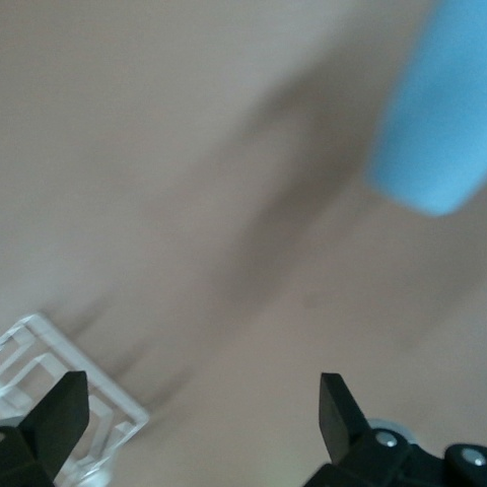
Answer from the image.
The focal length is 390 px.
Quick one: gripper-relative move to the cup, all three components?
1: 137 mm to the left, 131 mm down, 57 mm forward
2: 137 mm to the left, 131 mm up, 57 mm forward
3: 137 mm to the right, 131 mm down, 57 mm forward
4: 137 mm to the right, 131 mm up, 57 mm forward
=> 4
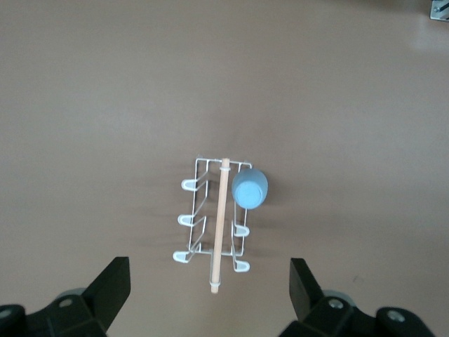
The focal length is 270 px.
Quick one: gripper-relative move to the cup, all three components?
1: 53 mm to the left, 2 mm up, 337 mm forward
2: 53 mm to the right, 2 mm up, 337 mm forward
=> 2
